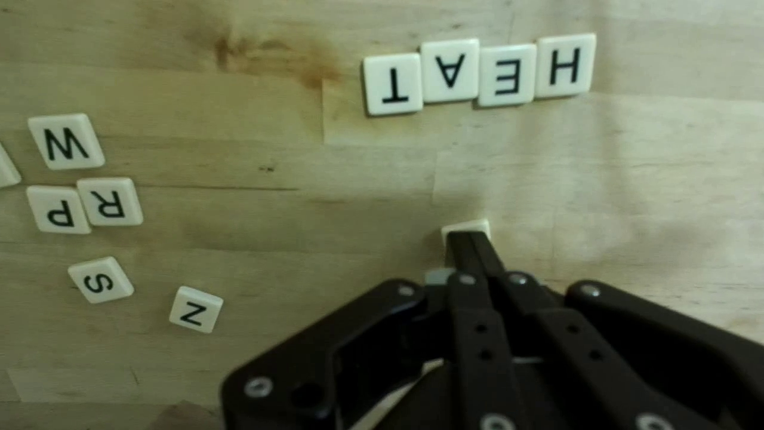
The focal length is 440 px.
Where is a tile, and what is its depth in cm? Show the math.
Pixel: (62, 132)
Opposite edges: (36, 144), (97, 139)
Size in the image = √((97 - 36)² + (144 - 139)²) = 61 px
True size ≈ 2.0 cm
Depth = focal length × true size / size in the image = 440 × 2.0 / 61 = 14.4 cm
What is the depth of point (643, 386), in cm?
7.6
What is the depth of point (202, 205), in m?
0.17
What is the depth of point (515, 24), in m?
0.14
